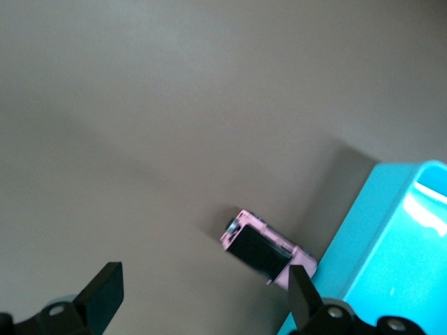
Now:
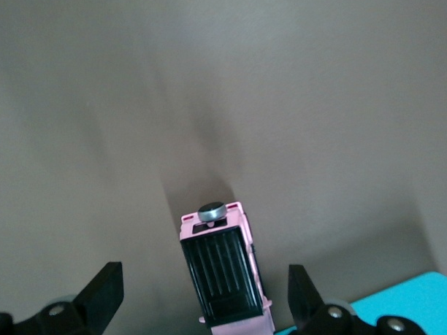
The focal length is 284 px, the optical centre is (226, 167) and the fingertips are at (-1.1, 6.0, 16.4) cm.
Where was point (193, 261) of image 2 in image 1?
[239, 255]
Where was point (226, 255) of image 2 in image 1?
[252, 242]
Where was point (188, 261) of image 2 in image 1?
[237, 257]
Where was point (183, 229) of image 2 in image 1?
[224, 244]
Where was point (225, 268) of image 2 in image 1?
[256, 248]
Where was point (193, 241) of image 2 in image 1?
[232, 246]
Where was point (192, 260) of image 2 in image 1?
[238, 255]
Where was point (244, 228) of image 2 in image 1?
[253, 221]
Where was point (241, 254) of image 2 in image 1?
[259, 236]
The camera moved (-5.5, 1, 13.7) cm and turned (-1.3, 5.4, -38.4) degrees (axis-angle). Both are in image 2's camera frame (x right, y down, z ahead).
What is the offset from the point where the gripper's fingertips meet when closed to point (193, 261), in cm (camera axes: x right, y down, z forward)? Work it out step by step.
Same point in image 1: (239, 255)
Lens distortion: small
Without the rotation = (239, 255) rotated by (1.3, -5.4, 38.4) degrees = (159, 230)
Shift in x = 159 - 193 = -34 px
Pixels from centre = 159 - 226 = -67 px
Depth = (focal length * move right - pixels from centre * move ahead) / shift = (284 * (-5.5) - (-67) * 13.7) / (-34) = (-1562 - (-917.9)) / (-34) = -644.1 / (-34) = 18.9 cm
Right of the camera = (x - centre x) * depth / focal length = (193 - 226) * 18.9 / 284 = -2.2 cm
Down from the camera = (y - centre y) * depth / focal length = (261 - 167) * 18.9 / 284 = 6.3 cm
From the fingertips = (right, down, depth) - fingertips = (-2.2, 6.3, 18.9) - (-1.1, 6.0, 16.4) = (-1.1, 0.3, 2.5) cm
If I closed now, would that point be between the fingertips? no
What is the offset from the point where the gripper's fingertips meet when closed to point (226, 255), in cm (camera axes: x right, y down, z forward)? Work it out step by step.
Same point in image 1: (252, 242)
Lens distortion: small
Without the rotation = (252, 242) rotated by (1.3, -5.4, 38.4) degrees = (177, 227)
Shift in x = 177 - 226 = -49 px
Pixels from centre = 177 - 226 = -49 px
Depth = (focal length * move right - pixels from centre * move ahead) / shift = (284 * (-5.5) - (-49) * 13.7) / (-49) = (-1562 - (-671.3)) / (-49) = -890.7 / (-49) = 18.2 cm
Right of the camera = (x - centre x) * depth / focal length = (226 - 226) * 18.2 / 284 = 0.0 cm
Down from the camera = (y - centre y) * depth / focal length = (255 - 167) * 18.2 / 284 = 5.6 cm
From the fingertips = (right, down, depth) - fingertips = (0.0, 5.6, 18.2) - (-1.1, 6.0, 16.4) = (1.1, -0.4, 1.8) cm
If I closed now, would that point be between the fingertips? no
